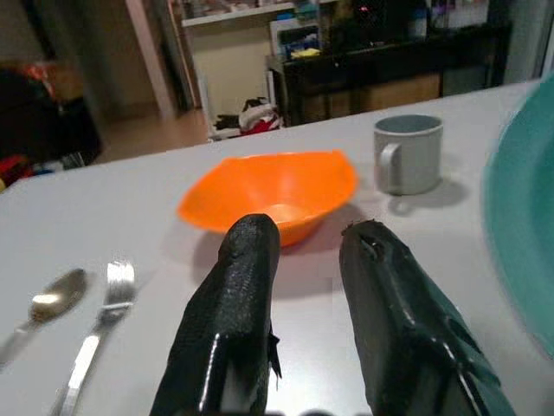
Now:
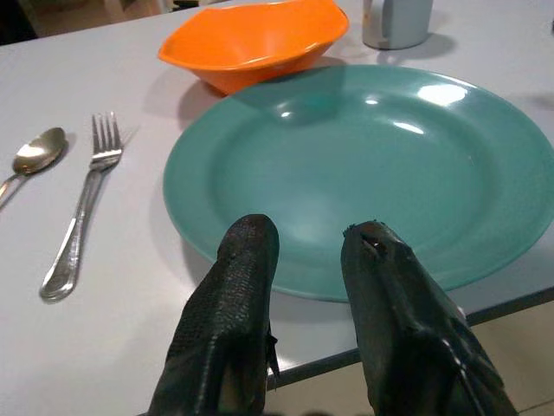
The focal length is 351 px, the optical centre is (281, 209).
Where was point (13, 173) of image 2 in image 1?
[29, 318]
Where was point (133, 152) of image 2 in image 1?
[145, 301]
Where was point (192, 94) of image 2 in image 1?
[208, 237]
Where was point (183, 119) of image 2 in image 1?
[196, 266]
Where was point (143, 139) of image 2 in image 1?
[154, 288]
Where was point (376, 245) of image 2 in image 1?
on the gripper
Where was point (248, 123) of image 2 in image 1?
hidden
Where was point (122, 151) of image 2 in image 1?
[132, 300]
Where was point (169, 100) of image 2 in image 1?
[186, 243]
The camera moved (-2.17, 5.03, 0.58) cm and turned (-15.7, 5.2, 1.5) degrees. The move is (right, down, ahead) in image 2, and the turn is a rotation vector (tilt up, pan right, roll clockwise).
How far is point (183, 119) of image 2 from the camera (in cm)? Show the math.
Match in image 1: (196, 266)
Lens distortion: small
Without the rotation = (196, 266) rotated by (15.7, -5.2, -1.5) degrees = (162, 172)
Shift in y = 172 − 119 = 53 px
Pixels from centre = 172 − 209 = -37 px
Depth = (focal length × move down − pixels from centre × move ahead) / shift = (351 × 5.03 − (-37) × 0.58) / 53 = (1765.53 − (-21.46)) / 53 = 1786.99 / 53 = 33.7 cm
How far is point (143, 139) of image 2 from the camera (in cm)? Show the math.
Match in image 1: (154, 288)
Lens distortion: small
Without the rotation = (154, 288) rotated by (15.7, -5.2, -1.5) degrees = (121, 195)
Shift in y = 195 − 139 = 56 px
Pixels from centre = 195 − 209 = -14 px
Depth = (focal length × move down − pixels from centre × move ahead) / shift = (351 × 5.03 − (-14) × 0.58) / 56 = (1765.53 − (-8.12)) / 56 = 1773.65 / 56 = 31.7 cm
